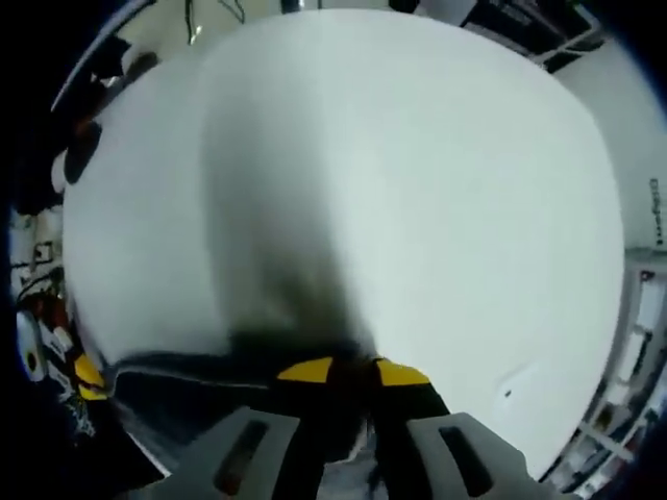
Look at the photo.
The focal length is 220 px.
the depth at the point at (340, 249)? Measure in inches. Leave out the unit. 5.8
Estimate the camera's range to the point at (306, 121). Measure in inches. Leave out the unit. 5.4
The point at (423, 103) — depth? Measure in inches. Leave out the unit. 5.8
Depth reading at the point at (283, 350)? Measure in inches. Leave out the unit. 5.7
